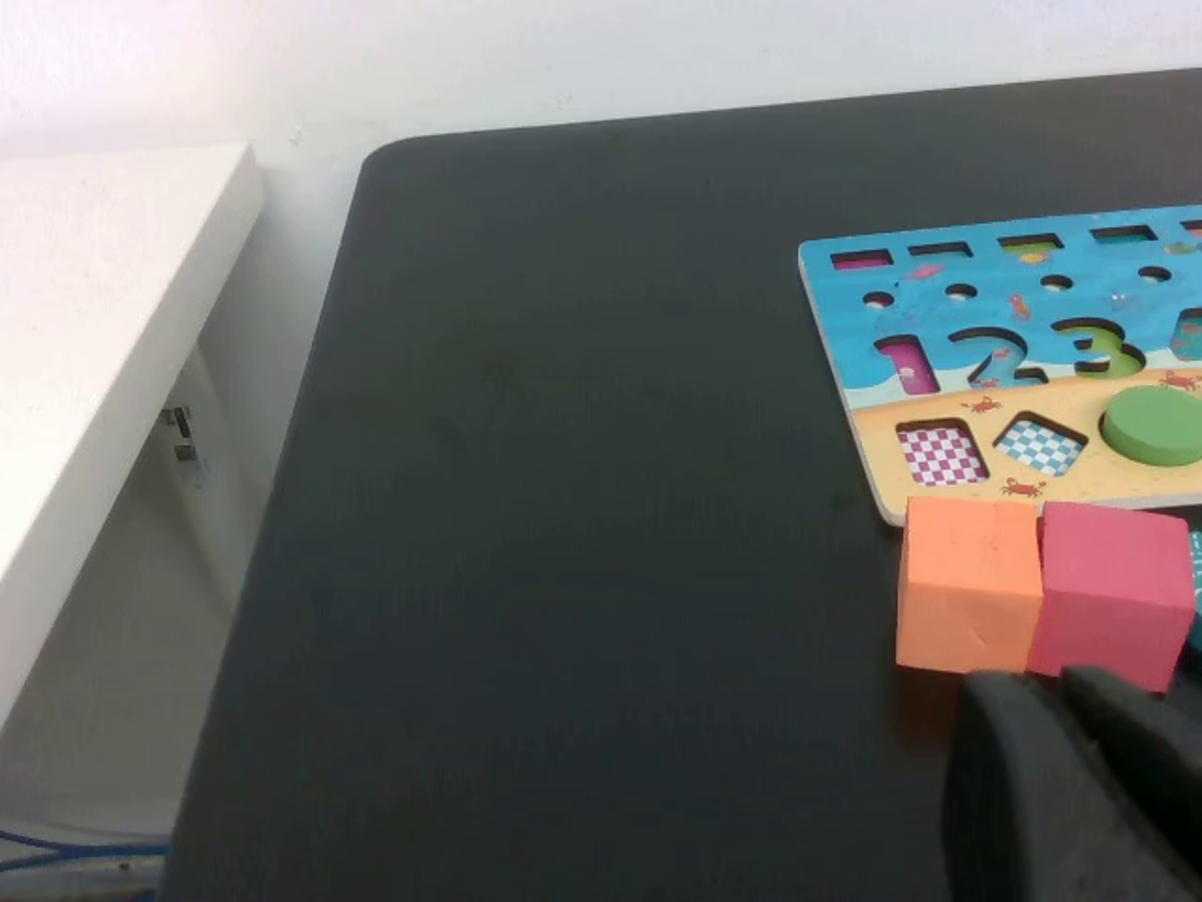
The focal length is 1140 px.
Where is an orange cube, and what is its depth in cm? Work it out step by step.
Pixel: (970, 587)
Edges: (901, 581), (1041, 590)
Span in pixels = √((1041 − 901)² + (590 − 581)²) = 140 px
Real span ≈ 3.7 cm
Depth = focal length × real span / span in pixels = 1140 × 3.7 / 140 = 30.1 cm
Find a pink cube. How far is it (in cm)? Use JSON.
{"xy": [1116, 611], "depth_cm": 31.4}
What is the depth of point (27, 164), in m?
0.643
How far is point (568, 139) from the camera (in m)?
0.653
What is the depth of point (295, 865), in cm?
30.2
